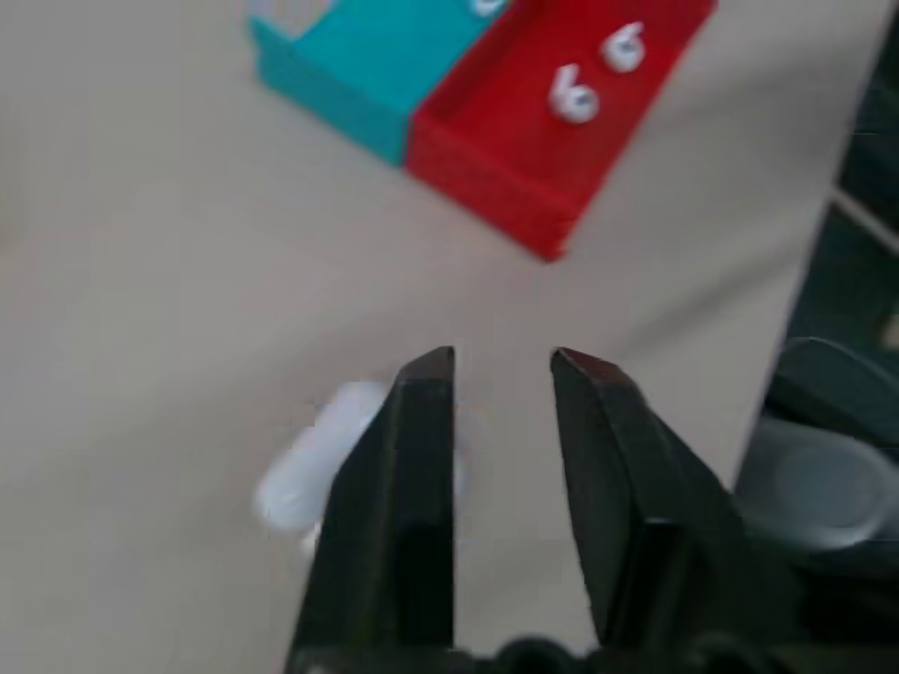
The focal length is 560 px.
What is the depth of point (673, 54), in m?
0.27
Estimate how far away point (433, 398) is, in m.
0.08
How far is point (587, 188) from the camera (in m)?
0.23
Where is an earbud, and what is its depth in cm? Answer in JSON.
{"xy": [572, 101], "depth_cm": 23.5}
